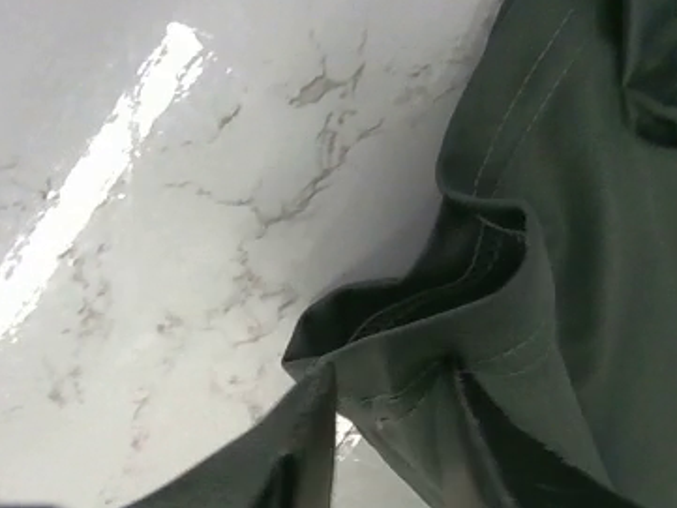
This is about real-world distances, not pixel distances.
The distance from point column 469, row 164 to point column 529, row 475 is 0.11 metres.
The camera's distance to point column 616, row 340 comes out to 0.19 metres.
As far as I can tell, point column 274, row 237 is 0.19 metres from the camera.
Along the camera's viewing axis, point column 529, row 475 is 0.09 metres out.
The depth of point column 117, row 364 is 0.19 metres.
